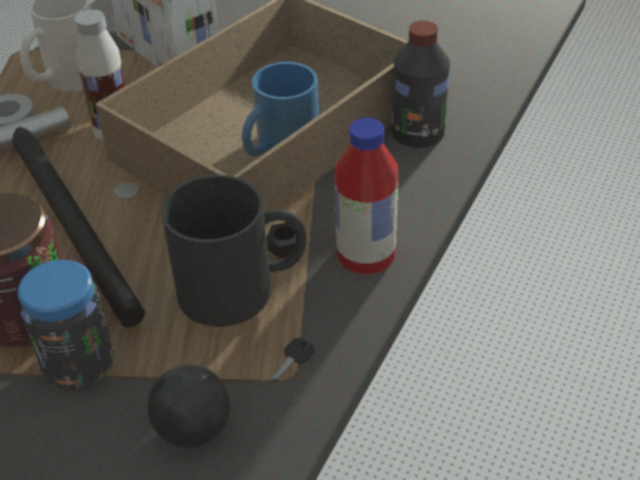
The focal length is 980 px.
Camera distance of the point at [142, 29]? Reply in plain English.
Close to 118.8 centimeters.
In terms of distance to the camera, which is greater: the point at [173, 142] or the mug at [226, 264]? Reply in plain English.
The point at [173, 142] sits farther back.
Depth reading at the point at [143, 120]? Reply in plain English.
Close to 108.4 centimeters.
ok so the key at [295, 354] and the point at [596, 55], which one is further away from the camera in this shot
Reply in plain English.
My answer is the point at [596, 55].
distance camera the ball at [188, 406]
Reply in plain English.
The camera is 75.8 centimeters from the ball at [188, 406].
